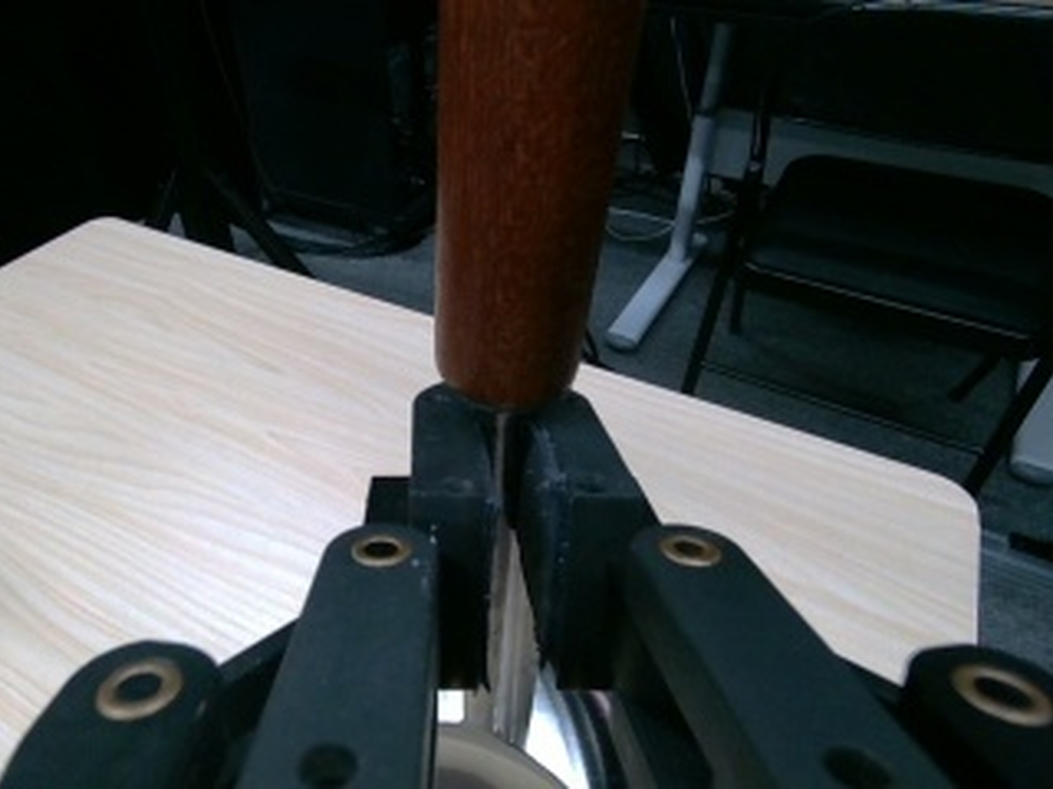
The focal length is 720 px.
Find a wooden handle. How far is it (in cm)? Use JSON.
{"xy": [534, 57], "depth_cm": 6.7}
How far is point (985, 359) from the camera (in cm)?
135.1
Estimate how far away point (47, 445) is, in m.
0.495
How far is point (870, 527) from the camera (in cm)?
41.3
